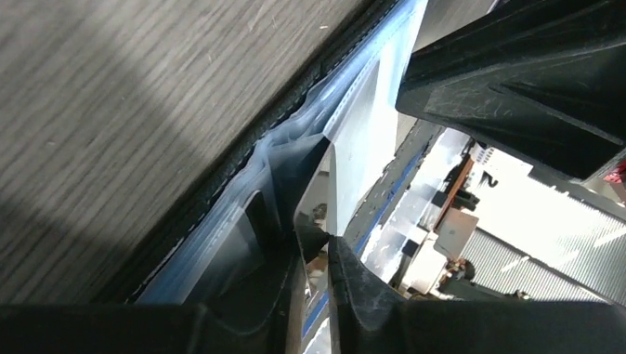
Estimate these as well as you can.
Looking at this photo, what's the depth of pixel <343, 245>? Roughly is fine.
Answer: Approximately 12 centimetres
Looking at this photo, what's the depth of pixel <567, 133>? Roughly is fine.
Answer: Approximately 15 centimetres
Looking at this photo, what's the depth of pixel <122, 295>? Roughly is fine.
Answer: Approximately 8 centimetres
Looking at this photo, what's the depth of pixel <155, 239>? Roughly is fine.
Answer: Approximately 8 centimetres
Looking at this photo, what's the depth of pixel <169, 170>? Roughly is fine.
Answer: Approximately 8 centimetres
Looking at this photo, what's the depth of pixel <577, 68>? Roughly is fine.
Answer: Approximately 13 centimetres
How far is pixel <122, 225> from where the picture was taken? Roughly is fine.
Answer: Approximately 7 centimetres
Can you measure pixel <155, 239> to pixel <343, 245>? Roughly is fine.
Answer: Approximately 6 centimetres
